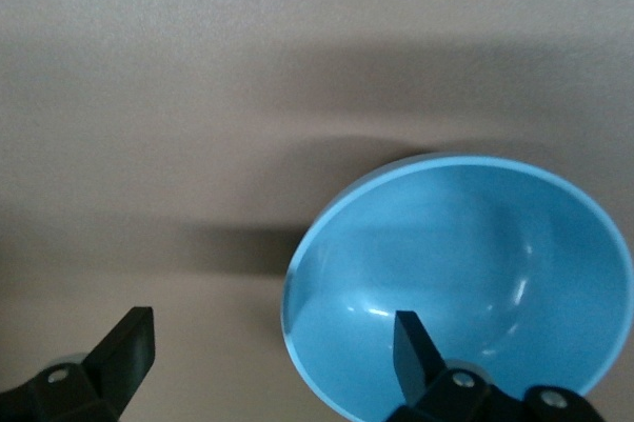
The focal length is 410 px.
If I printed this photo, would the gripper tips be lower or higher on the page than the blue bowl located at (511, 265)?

lower

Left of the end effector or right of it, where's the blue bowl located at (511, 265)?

right

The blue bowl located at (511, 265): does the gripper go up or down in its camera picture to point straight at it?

up

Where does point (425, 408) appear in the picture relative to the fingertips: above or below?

below

